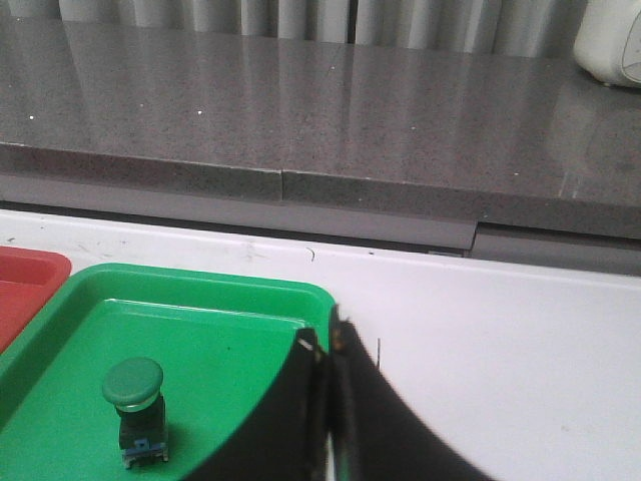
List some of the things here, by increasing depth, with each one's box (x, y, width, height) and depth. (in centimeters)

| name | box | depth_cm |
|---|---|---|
| small bottle with green cap | [102, 357, 66, 112] | 31.9 |
| green plastic tray | [0, 265, 335, 215] | 45.4 |
| red plastic tray | [0, 247, 71, 106] | 51.2 |
| white cylindrical appliance | [574, 0, 67, 87] | 81.9 |

